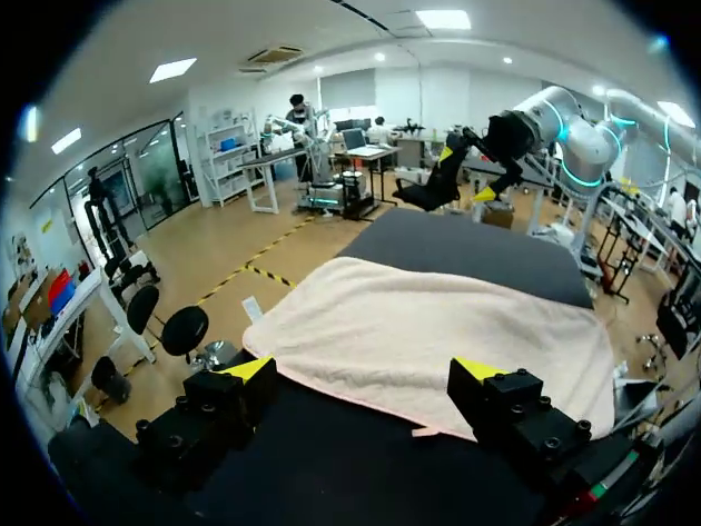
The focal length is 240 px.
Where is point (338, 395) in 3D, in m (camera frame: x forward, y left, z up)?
(0.285, 0.017, -0.180)

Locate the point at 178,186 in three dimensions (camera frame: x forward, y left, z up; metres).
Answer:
(3.337, 3.180, 1.440)

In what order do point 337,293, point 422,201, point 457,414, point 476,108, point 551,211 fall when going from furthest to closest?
1. point 476,108
2. point 551,211
3. point 422,201
4. point 337,293
5. point 457,414

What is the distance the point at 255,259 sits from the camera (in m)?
1.940

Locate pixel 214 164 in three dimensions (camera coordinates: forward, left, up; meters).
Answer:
(2.846, 2.020, 1.473)

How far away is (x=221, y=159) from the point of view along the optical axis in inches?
115.27

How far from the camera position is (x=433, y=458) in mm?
203

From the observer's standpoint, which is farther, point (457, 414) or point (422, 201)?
point (422, 201)

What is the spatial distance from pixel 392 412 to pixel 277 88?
4.651 metres

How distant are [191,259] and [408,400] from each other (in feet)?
8.194

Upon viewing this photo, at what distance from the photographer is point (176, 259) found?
6.921 feet

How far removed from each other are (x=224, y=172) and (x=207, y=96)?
4.371 ft

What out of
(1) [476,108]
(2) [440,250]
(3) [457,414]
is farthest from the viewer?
(1) [476,108]

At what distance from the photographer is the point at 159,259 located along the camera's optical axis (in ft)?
7.134

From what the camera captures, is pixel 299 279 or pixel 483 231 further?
pixel 299 279

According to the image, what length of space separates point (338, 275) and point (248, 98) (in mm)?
3975

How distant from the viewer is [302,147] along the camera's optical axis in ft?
8.987

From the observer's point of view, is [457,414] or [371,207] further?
[371,207]

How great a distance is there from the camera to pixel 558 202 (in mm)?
2589

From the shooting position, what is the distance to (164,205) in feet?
10.579

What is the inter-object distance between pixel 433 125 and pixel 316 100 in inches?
93.23

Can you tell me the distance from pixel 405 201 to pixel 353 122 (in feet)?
9.254

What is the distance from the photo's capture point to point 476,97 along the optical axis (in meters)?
2.927
